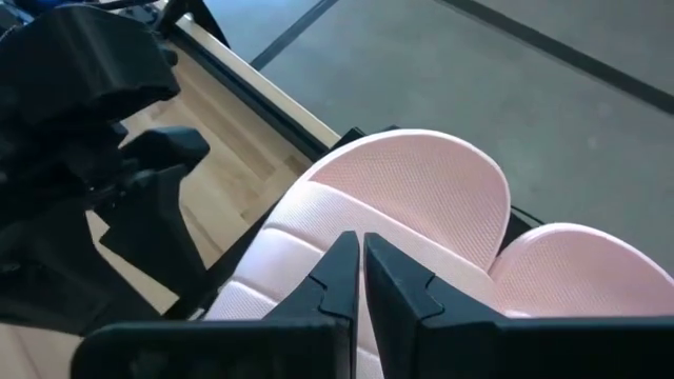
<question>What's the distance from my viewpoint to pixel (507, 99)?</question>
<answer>approximately 51.0in</answer>
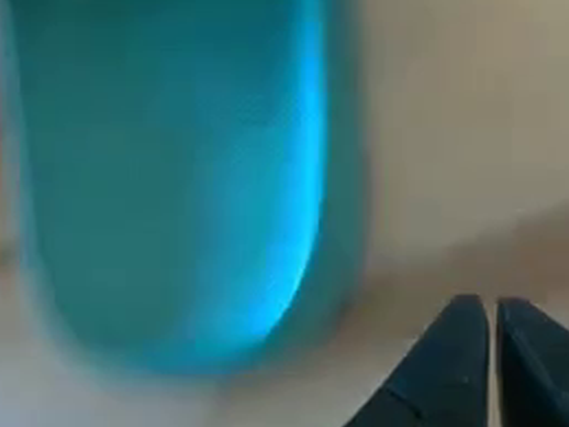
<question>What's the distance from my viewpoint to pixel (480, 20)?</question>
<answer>approximately 6.5in</answer>
